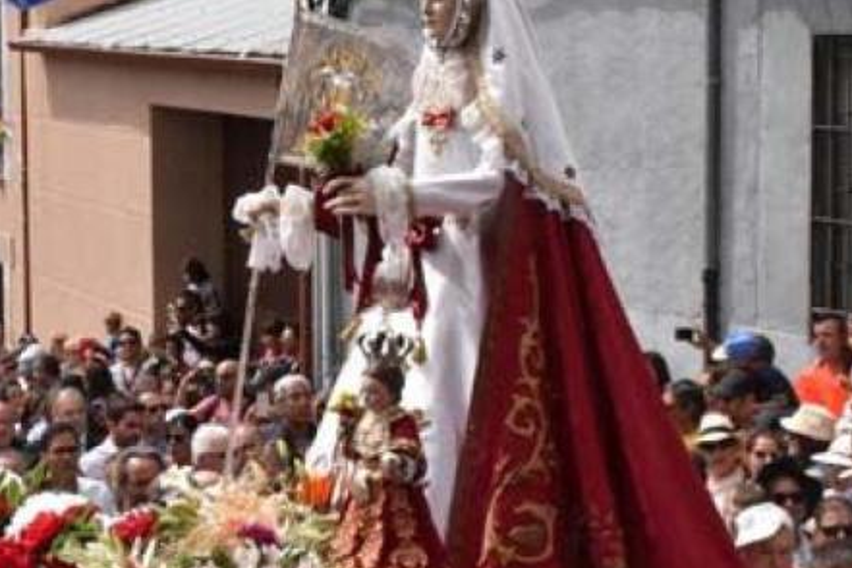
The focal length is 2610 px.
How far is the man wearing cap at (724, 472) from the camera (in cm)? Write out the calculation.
Opposite edges: (706, 414), (739, 509)
Real size: about 34.8 cm
Size in pixels = sqrt((739 - 706)^2 + (509 - 414)^2) = 101 px
Distance from the camera = focal length * real size / size in pixels = 2610 * 34.8 / 101 = 899.3 cm
